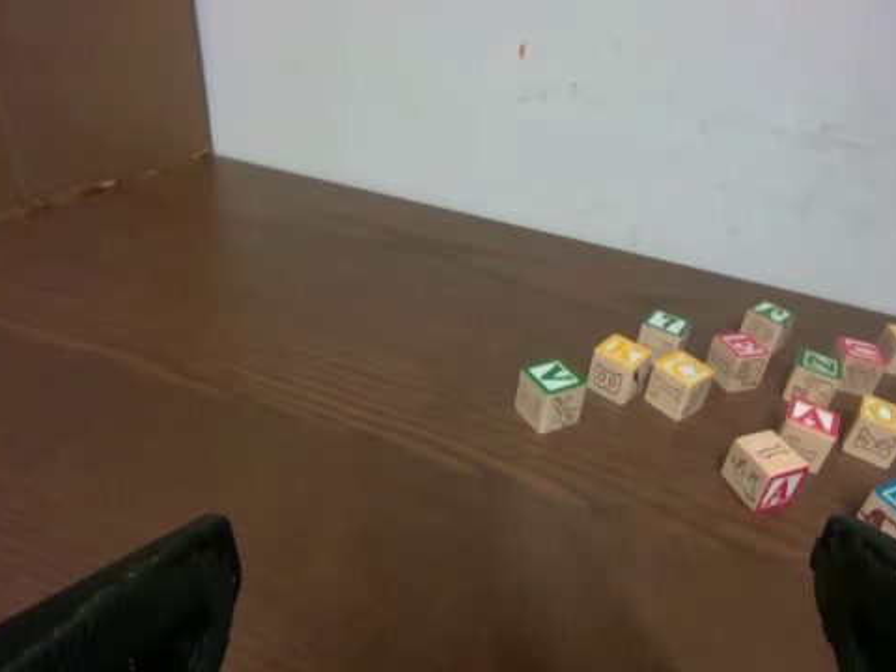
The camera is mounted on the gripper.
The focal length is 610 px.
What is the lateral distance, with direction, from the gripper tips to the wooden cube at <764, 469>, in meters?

Around 0.129 meters to the right.

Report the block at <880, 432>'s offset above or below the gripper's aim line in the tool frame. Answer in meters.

Move 0.145 meters down.

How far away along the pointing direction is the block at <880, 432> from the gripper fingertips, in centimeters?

23.8 centimeters from the fingertips.

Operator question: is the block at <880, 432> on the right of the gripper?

Yes

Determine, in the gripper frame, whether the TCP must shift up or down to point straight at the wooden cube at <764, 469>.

Move down.

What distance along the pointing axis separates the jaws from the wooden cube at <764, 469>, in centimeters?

Looks like 18.7 centimeters.

